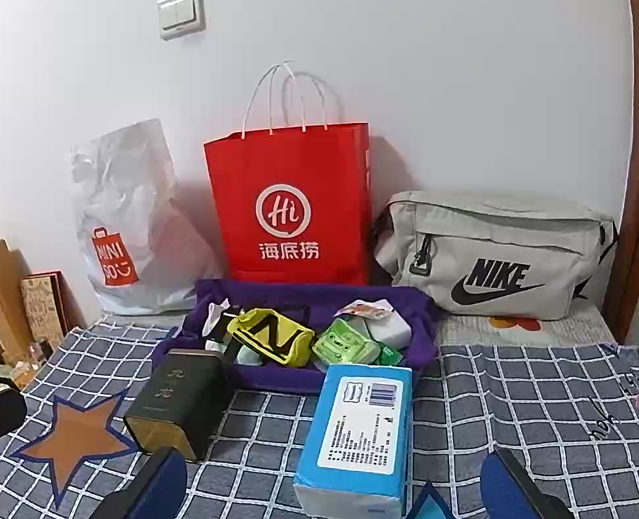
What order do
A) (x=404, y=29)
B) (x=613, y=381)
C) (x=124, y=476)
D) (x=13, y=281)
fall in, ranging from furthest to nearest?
1. (x=13, y=281)
2. (x=404, y=29)
3. (x=613, y=381)
4. (x=124, y=476)

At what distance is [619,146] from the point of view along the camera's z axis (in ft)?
1.831

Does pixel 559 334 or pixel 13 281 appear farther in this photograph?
pixel 13 281

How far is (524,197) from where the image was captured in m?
0.613

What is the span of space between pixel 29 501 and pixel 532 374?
0.645m

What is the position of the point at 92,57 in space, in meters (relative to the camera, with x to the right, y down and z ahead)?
(-0.460, -0.443, 0.666)

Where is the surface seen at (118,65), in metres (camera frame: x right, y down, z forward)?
(-0.393, -0.405, 0.667)

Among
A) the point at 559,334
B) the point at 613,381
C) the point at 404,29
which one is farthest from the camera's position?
the point at 404,29

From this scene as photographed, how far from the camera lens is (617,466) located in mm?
292

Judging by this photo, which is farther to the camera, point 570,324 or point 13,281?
point 13,281

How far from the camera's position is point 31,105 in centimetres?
72.3

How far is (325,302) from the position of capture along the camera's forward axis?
0.626m

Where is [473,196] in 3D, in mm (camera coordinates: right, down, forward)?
(231, -103, 579)

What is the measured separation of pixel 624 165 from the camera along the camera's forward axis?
1.859 ft

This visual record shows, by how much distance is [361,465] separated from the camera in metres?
0.295

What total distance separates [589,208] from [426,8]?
0.445 metres

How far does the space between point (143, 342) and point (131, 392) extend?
0.118 m

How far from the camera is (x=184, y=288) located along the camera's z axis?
0.643 metres

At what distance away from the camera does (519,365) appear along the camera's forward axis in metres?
0.469

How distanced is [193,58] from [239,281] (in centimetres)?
42.0

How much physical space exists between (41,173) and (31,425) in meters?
0.634

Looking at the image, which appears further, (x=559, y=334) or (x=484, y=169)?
(x=484, y=169)

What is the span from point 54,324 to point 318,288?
756 millimetres
